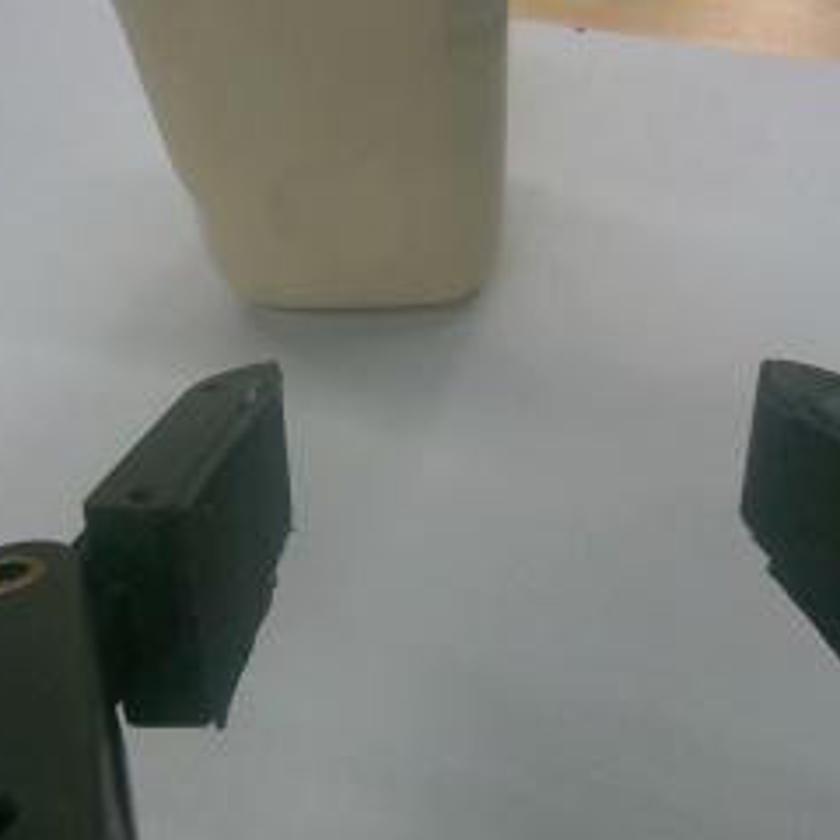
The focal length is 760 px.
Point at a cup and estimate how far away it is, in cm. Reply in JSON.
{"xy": [327, 99], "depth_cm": 16.8}
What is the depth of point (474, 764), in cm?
15.0
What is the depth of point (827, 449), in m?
0.08
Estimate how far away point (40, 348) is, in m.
0.22
